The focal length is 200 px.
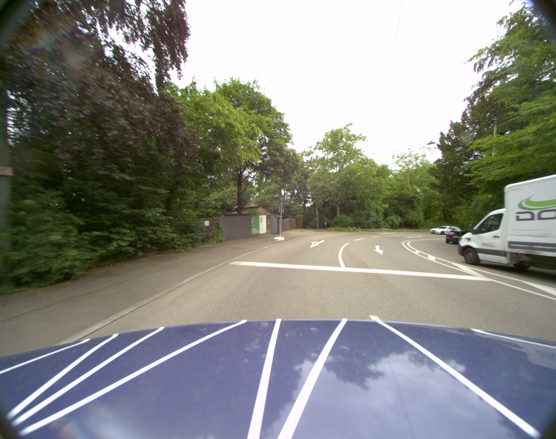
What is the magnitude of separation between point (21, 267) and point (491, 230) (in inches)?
530

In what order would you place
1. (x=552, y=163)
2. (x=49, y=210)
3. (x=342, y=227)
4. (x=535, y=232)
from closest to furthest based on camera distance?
(x=49, y=210)
(x=535, y=232)
(x=552, y=163)
(x=342, y=227)

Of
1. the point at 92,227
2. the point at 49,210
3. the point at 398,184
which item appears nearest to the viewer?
the point at 49,210

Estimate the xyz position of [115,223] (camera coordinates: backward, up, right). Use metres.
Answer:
(-6.03, -0.07, -5.05)

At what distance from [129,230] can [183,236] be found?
358 cm

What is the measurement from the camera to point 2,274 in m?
3.70

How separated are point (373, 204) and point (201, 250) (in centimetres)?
3342

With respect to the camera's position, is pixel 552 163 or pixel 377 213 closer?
pixel 552 163

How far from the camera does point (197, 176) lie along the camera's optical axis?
1632 cm

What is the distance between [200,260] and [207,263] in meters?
0.68

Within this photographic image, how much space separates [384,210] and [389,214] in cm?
192

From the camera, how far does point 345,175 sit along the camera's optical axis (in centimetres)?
2537

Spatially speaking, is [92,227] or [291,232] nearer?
[92,227]

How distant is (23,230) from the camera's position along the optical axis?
3.99 meters

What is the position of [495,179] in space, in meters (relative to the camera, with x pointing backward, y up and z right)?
(-9.43, 2.06, 10.46)

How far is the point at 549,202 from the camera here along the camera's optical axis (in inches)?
211

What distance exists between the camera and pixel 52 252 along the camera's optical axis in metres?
4.34

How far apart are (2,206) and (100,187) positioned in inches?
93.4

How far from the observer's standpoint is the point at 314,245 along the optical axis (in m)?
14.5

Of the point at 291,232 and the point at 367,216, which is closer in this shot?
the point at 291,232

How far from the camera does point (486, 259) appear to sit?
728cm

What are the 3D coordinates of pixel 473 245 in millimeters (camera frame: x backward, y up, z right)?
(-7839, -978, 7824)

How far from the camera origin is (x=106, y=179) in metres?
5.51
